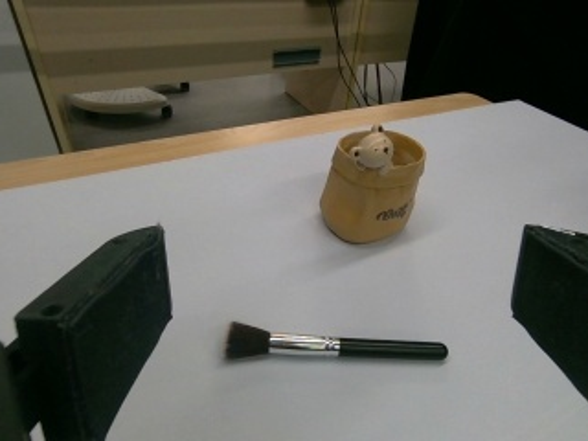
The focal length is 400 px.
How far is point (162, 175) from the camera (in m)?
0.42
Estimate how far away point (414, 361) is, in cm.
26.6
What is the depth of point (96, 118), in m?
1.86
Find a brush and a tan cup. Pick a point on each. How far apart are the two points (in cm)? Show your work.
Brush: at (252, 342), depth ≈ 25.6 cm
Tan cup: at (368, 197), depth ≈ 32.5 cm
Offset across the image ≈ 13.0 cm
Depth offset = 32.5 - 25.6 = 6.9 cm
Total distance = sqrt(offset across the image^2 + depth offset^2) = sqrt(13.0^2 + 6.9^2) = 14.7 cm
